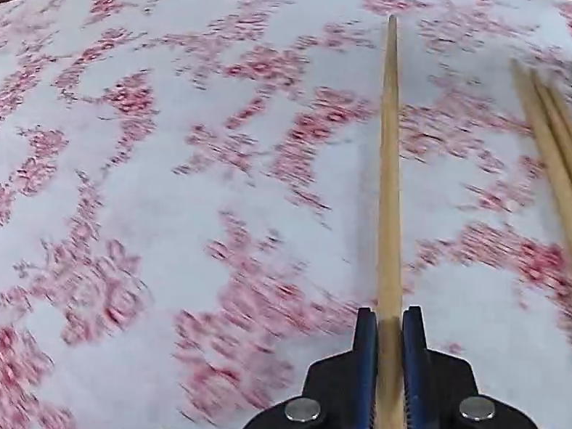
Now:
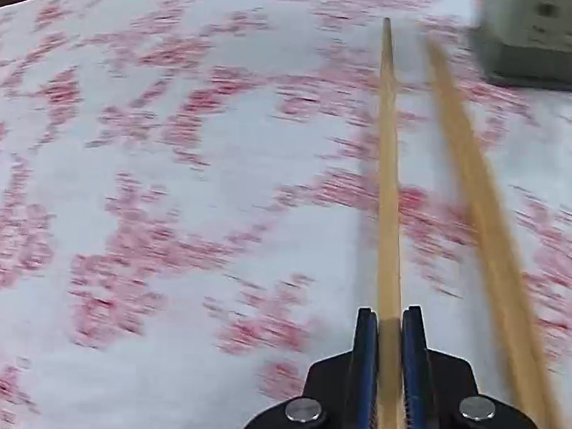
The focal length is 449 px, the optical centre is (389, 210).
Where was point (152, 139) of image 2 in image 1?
[257, 171]
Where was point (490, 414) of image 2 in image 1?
on the gripper
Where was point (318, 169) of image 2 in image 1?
[458, 222]
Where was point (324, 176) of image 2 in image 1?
[464, 231]
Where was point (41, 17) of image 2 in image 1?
[95, 8]
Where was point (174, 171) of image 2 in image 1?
[292, 214]
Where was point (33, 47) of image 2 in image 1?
[90, 42]
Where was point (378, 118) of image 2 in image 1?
[507, 163]
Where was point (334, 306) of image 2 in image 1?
[490, 378]
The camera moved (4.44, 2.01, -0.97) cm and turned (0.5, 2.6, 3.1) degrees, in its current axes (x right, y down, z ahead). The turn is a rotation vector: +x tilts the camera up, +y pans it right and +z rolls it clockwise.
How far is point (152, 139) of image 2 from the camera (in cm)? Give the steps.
In image 1: (257, 171)
Lens distortion: too large to triangulate
Estimated depth ≈ 17.4 cm
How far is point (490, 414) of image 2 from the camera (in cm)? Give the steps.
In image 1: it moves with the camera, so can't triangulate
Estimated depth ≈ 7.2 cm
